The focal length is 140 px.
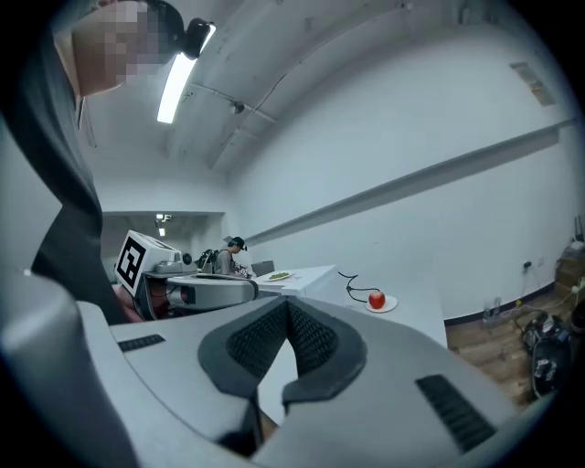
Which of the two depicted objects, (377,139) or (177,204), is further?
(177,204)

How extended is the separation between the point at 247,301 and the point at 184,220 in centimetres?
538.3

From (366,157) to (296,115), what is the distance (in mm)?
1201

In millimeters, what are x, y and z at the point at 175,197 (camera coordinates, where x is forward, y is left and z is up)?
(2094, 2141, 627)

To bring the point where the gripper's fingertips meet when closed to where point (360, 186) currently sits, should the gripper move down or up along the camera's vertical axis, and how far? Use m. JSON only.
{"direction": "up", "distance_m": 0.478}

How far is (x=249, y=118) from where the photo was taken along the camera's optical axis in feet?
5.665

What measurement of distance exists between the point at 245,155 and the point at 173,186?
151.6cm

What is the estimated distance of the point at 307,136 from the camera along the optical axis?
1.520 meters

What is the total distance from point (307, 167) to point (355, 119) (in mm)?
755

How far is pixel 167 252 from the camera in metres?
0.158

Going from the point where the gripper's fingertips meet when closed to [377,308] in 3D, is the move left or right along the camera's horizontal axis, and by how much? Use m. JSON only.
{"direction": "right", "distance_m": 0.422}

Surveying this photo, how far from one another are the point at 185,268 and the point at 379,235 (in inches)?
57.26

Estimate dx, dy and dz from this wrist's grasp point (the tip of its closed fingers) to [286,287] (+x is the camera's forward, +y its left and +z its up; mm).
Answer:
(344, 6, -137)

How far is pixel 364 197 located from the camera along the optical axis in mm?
1269

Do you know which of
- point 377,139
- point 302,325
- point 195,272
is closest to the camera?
point 302,325

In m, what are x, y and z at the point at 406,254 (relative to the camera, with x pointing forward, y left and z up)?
(1.051, -1.069, -0.212)

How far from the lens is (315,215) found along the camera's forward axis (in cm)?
166.7

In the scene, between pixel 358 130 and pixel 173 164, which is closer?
pixel 358 130

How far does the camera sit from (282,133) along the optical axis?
1.770m

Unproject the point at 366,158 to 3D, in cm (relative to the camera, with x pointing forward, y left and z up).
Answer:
(112.4, -71.4, 69.1)

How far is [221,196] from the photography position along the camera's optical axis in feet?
9.169

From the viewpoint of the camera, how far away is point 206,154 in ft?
8.138

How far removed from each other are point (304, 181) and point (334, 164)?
1.325 ft

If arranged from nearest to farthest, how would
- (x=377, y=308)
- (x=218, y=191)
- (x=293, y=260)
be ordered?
(x=377, y=308) → (x=293, y=260) → (x=218, y=191)

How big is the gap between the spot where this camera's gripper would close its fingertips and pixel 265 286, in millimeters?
494

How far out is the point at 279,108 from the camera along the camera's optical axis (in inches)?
65.21

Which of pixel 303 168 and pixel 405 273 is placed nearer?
pixel 405 273
